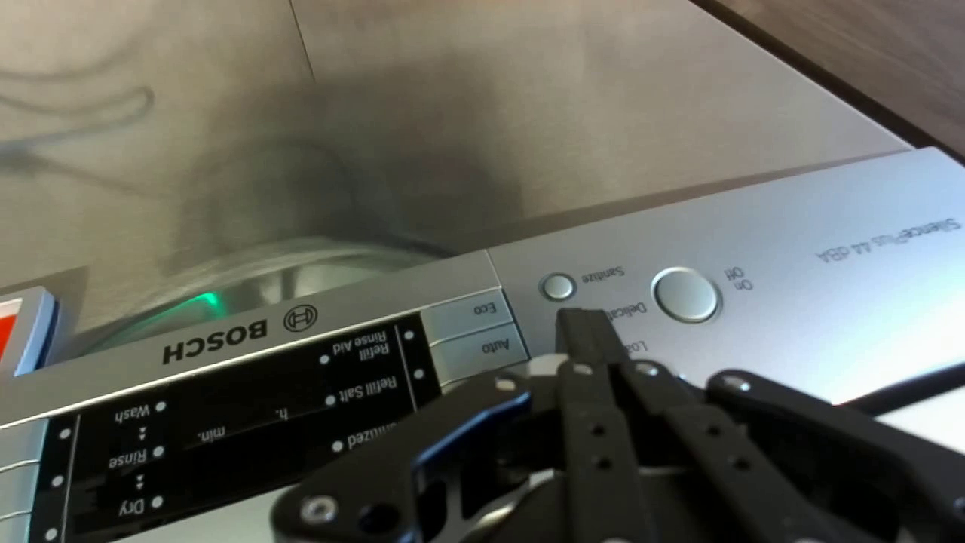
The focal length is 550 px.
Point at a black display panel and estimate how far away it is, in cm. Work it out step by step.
Location: (248, 423)
Opposite edges: (71, 482), (435, 376)
Size in the image = sqrt((435 - 71)^2 + (482 - 376)^2) = 379 px
True size ≈ 11.0 cm
Depth = focal length * true size / size in the image = 550 * 11.0 / 379 = 16.0 cm
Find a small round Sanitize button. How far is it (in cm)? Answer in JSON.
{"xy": [559, 287], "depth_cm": 19.3}
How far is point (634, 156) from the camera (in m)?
0.259
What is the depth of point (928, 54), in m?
0.307
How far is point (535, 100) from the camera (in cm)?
30.3
